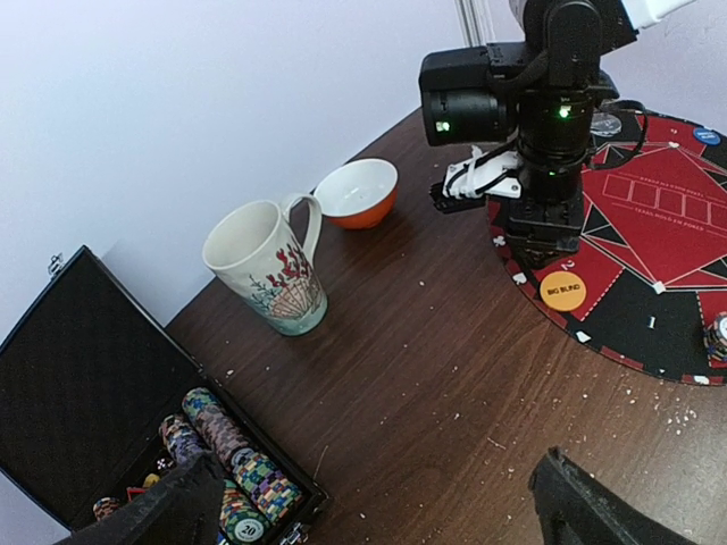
What's the range from the camera to the brown table near (454, 375)?
34.8 centimeters

Distance between the brown table near (454, 375) and the surface at (126, 32) please
55.0 centimeters

Pick the nearer of the surface at (337, 25) and the surface at (126, 32).
the surface at (126, 32)

Need depth of the surface at (339, 527) from the camera.
28.7 centimeters

How far away from the viewer does the surface at (686, 298) sit?
30.3 centimeters

Depth estimate for the surface at (646, 275), please.
33.6 centimeters

How far is the surface at (75, 426) beyond the surface at (509, 494) as seen from the camera?
6.5 centimeters

Calculate the distance from the surface at (646, 275) to the surface at (509, 494).
26.4 centimeters

